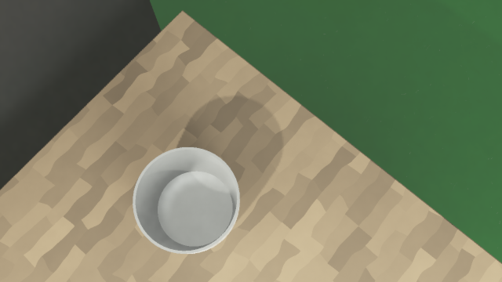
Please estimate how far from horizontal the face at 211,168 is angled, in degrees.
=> Around 82°
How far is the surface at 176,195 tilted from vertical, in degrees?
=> Around 90°
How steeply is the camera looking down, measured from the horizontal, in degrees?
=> Around 75°
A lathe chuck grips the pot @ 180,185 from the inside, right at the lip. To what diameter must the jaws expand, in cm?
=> Around 14.0 cm
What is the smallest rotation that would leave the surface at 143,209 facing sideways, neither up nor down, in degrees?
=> Around 4°
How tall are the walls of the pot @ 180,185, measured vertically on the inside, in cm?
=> Around 10.6 cm
